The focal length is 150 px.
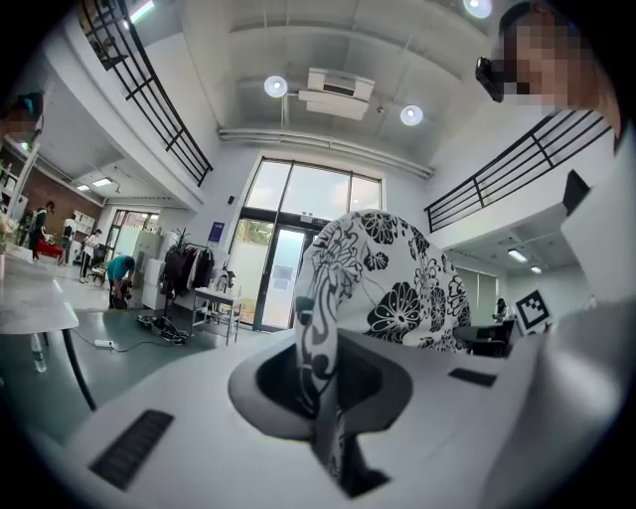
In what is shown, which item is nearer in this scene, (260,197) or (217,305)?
(217,305)

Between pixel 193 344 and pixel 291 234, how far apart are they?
8.879ft

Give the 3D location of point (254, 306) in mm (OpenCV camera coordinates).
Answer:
(-1284, 1070, 2896)

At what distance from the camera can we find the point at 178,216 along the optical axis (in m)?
2.776

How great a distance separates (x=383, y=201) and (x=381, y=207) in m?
0.167

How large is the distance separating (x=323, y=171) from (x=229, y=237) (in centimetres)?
291.0

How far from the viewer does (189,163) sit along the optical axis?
238.2 cm

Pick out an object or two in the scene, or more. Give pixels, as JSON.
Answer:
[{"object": "fabric", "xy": [324, 369]}]

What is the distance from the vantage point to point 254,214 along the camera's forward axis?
3.256m

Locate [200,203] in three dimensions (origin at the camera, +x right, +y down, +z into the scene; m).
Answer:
(-2.687, -1.199, 2.854)

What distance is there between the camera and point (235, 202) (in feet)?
9.852

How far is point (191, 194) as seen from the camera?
2.503 metres

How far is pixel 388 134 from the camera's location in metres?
3.439

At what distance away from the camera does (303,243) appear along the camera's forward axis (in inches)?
129.78

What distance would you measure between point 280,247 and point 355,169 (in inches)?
111.87

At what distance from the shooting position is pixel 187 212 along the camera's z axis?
9.262ft

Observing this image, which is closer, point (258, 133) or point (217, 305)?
point (217, 305)

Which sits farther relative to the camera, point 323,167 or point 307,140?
point 323,167
